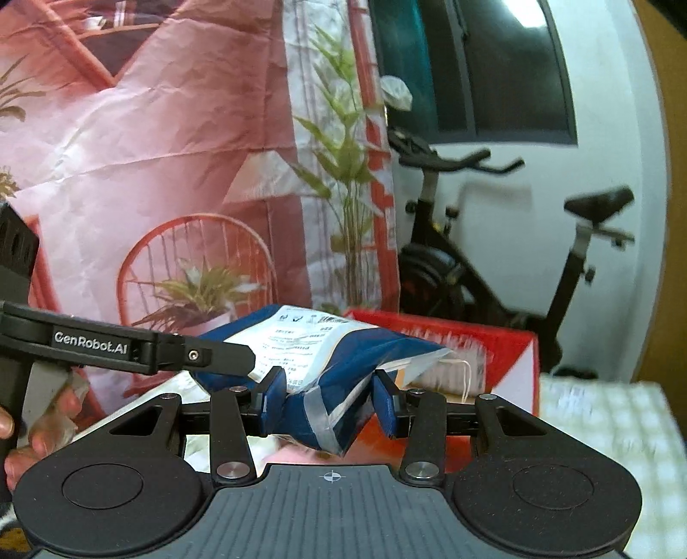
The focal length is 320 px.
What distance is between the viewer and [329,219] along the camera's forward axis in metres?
0.923

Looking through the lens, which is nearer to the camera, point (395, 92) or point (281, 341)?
point (281, 341)

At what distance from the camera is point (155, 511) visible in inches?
1.59

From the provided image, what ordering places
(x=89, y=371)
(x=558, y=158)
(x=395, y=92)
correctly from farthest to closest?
(x=395, y=92), (x=558, y=158), (x=89, y=371)

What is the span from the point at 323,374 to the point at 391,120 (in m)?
1.649

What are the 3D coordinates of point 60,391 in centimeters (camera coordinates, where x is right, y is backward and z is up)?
(-14.4, -12.1, -4.8)

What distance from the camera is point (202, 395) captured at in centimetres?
54.0

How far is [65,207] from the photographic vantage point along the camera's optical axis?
45.8 cm

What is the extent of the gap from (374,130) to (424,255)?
0.493 m

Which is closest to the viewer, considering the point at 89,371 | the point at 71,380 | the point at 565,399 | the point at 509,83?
the point at 71,380

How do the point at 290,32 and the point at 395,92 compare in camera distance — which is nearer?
the point at 290,32

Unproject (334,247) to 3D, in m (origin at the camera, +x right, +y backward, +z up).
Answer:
(0.015, -0.958, 0.162)

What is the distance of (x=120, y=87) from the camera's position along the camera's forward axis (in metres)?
0.457

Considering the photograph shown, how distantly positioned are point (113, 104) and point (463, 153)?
4.231 ft

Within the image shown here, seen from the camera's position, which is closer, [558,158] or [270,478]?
[270,478]

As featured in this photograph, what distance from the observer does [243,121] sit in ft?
2.209

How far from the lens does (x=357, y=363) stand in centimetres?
14.1

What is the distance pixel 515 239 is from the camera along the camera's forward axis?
1.128 metres

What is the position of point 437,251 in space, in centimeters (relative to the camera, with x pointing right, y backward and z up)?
(40.3, -113.8, 18.4)

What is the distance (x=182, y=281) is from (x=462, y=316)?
0.959m

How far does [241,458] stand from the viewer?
6.1cm

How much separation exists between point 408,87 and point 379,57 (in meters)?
0.270

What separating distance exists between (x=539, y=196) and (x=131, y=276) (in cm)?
135.1
